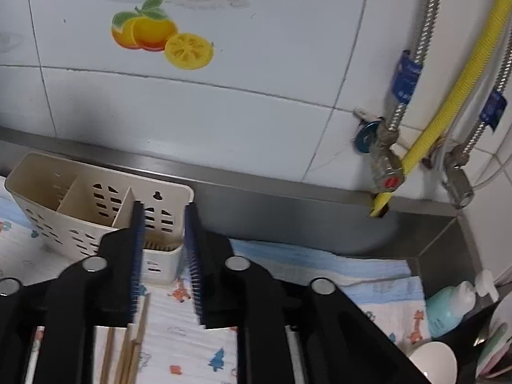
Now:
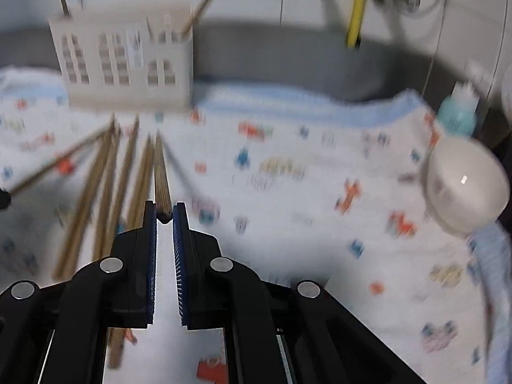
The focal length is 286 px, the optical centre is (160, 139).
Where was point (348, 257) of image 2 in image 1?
out of view
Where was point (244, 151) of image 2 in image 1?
[221, 353]
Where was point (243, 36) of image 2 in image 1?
[252, 199]
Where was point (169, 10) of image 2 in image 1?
[160, 189]
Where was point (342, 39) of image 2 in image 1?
[367, 208]
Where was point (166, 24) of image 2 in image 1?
[155, 201]
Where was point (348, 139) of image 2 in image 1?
hidden
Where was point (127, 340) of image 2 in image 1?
out of view
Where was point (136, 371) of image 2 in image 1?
out of view
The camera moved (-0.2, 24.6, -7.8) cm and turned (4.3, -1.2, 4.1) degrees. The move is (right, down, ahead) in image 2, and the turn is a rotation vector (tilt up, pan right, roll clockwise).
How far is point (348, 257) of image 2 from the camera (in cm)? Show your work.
Same point in image 1: out of view, so can't triangulate
Depth: about 19.1 cm
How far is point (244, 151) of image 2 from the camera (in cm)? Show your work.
Same point in image 1: (221, 353)
Lens distortion: too large to triangulate
Depth: about 32.0 cm
